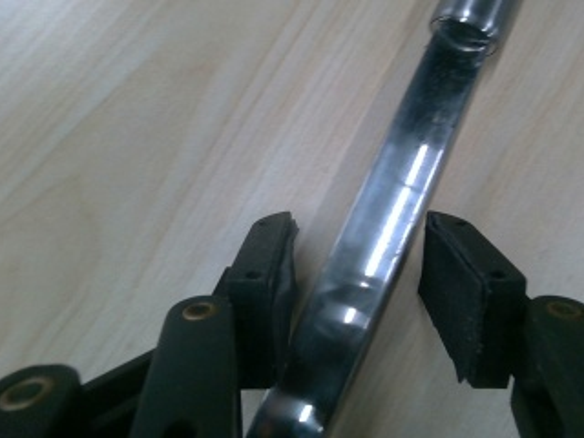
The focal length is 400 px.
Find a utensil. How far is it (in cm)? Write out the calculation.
Position in the image: (391, 219)
Opposite edges: (352, 206), (412, 232)
Apparent size = sqrt((412 - 352)**2 + (232 - 206)**2) = 65 px
Actual size ~ 1.6 cm
Distance = focal length * actual size / apparent size = 400 * 1.6 / 65 = 9.8 cm
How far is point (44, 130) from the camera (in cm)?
12.4
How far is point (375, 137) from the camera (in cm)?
11.8
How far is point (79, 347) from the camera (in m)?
0.111
